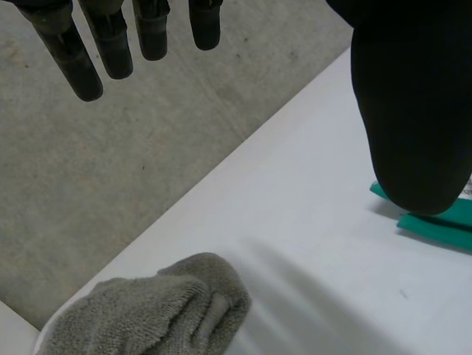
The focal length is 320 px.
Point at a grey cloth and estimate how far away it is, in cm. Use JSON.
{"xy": [157, 319], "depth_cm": 24.2}
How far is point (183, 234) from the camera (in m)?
0.522
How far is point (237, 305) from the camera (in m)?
0.277
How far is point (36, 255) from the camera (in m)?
0.612
